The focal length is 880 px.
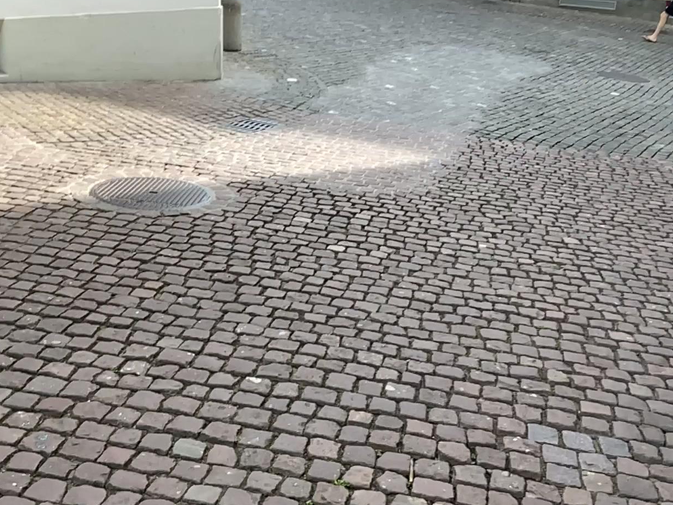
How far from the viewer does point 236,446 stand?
2601 millimetres

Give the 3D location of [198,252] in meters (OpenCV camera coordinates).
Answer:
(-0.65, 0.00, 4.14)

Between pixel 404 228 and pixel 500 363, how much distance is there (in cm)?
164

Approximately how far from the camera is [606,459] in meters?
2.75

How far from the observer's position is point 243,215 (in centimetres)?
477

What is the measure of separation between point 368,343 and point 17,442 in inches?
53.5

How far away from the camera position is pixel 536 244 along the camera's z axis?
15.6ft

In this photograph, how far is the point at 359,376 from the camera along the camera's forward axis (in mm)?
3095

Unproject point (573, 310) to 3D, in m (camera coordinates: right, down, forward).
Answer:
(1.04, 0.25, 3.90)

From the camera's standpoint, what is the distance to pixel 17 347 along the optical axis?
3.02 m

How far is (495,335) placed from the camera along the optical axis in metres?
3.55

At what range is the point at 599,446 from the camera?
281 centimetres

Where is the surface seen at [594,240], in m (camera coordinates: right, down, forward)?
(1.44, -0.07, 4.95)

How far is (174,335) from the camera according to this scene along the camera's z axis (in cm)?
326
